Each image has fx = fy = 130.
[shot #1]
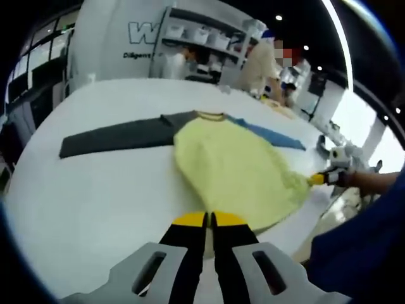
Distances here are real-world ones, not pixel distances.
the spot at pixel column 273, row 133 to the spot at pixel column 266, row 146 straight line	8 inches.
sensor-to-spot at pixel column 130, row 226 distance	6 inches.
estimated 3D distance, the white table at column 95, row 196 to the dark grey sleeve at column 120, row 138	7 inches.
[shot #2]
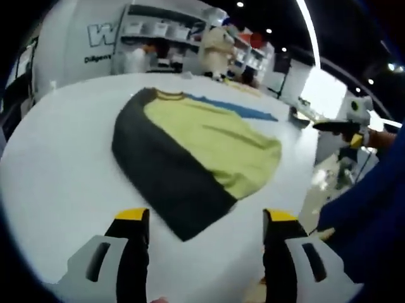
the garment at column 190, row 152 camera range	9 inches.
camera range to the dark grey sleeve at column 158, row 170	7 inches.
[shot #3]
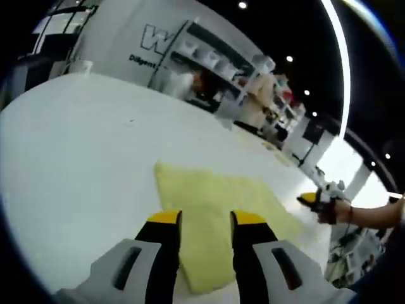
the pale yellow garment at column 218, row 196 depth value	10 inches.
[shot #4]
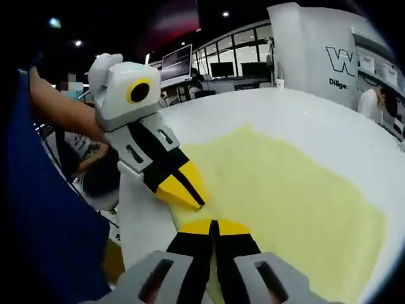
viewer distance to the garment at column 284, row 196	5 inches.
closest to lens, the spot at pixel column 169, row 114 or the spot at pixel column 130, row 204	The spot at pixel column 130, row 204.
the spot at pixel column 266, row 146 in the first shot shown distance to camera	16 inches.
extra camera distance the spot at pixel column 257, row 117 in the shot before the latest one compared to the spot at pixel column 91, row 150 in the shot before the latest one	48 inches.
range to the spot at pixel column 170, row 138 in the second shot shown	9 inches.
